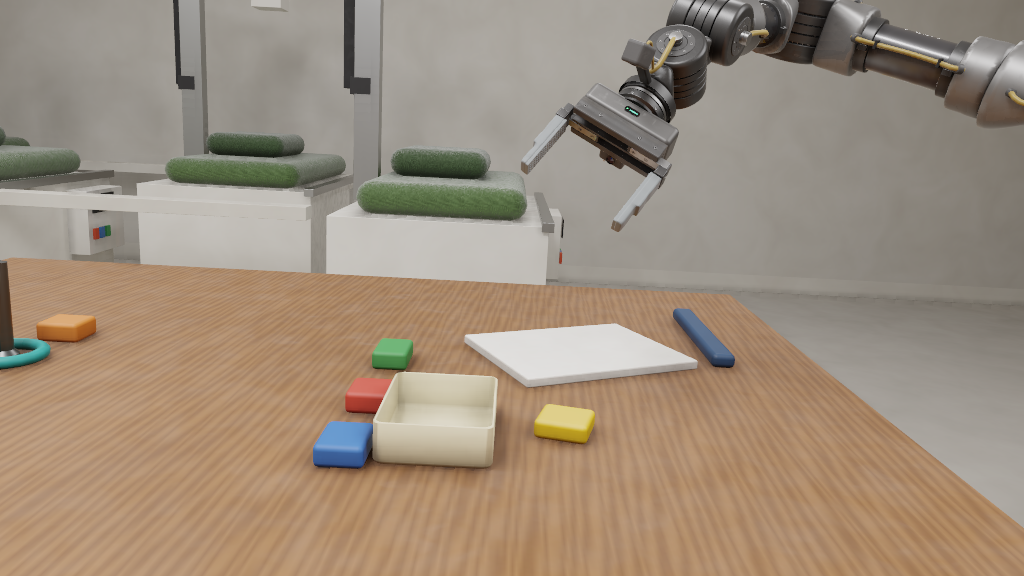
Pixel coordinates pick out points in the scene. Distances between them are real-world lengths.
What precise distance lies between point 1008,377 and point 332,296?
3765 mm

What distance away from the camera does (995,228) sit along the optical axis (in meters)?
5.577

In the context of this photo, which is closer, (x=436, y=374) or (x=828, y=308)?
(x=436, y=374)

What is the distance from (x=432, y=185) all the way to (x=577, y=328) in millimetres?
2033

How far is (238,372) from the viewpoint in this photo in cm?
100.7

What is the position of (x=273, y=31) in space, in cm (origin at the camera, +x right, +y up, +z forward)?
(-165.3, 177.8, 532.2)

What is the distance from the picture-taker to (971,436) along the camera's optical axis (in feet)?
10.025

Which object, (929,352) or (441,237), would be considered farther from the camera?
(929,352)

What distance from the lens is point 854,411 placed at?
0.983m

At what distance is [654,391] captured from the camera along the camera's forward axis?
1.019 m

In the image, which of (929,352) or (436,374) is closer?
(436,374)

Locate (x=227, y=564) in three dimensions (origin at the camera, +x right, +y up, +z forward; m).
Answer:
(-0.215, -0.209, 0.580)

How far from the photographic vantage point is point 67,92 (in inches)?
213.18

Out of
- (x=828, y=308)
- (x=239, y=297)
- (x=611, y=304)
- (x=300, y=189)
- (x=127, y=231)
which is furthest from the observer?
(x=127, y=231)

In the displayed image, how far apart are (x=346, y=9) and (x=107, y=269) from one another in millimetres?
2423

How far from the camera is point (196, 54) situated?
4.471m

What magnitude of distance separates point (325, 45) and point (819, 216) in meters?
3.721

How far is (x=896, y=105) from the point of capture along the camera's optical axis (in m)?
5.401

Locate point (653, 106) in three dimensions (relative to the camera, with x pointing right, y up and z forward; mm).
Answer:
(156, 200, 846)

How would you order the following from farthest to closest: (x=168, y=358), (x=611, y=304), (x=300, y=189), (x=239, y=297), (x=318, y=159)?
(x=318, y=159) → (x=300, y=189) → (x=611, y=304) → (x=239, y=297) → (x=168, y=358)

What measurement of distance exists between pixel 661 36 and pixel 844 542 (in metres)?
0.565

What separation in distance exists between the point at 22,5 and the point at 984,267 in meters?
7.084

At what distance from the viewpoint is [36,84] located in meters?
5.405
